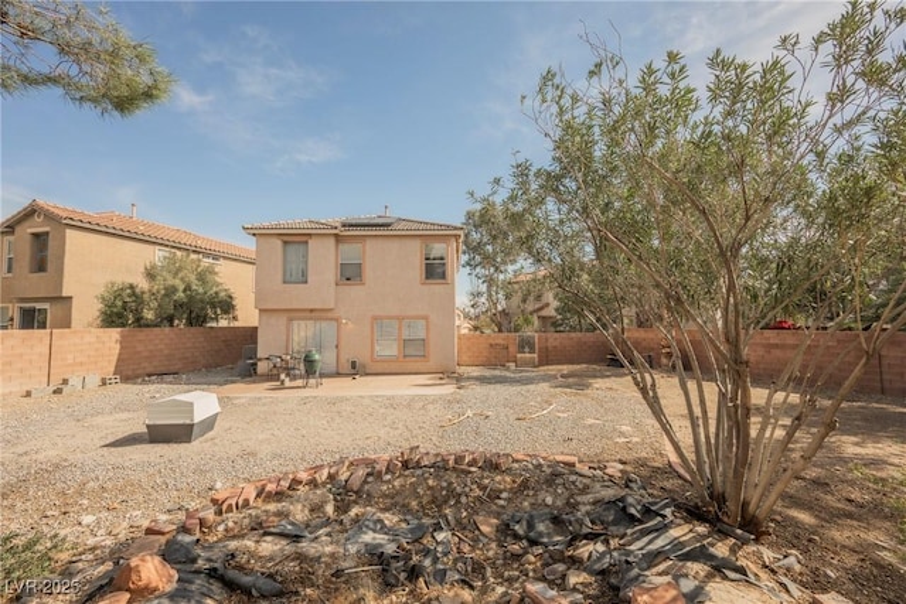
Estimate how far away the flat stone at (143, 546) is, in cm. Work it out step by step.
Opposite edges: (123, 555), (169, 536)
Actual span ≈ 39.0 cm
Span in the image = sqrt((169 - 123)^2 + (555 - 536)^2) = 50 px
Focal length ≈ 390 px
Depth = focal length * actual span / span in the image = 390 * 39.0 / 50 = 304.2 cm
